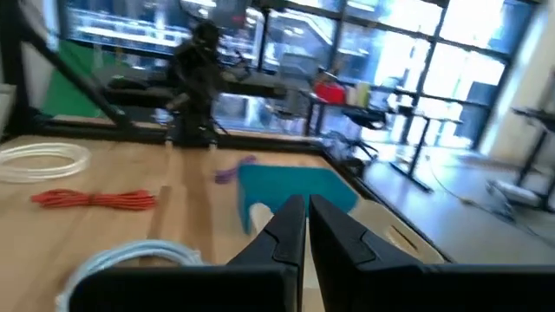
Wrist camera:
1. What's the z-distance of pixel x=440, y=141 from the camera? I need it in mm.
approx. 4179 mm
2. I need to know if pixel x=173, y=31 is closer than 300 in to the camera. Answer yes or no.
yes
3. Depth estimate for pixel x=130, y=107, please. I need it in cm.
approx. 94.8 cm
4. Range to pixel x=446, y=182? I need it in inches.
approx. 123.2 in
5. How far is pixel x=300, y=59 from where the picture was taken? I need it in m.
approx. 3.507 m
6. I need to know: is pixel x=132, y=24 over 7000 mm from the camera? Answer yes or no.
no
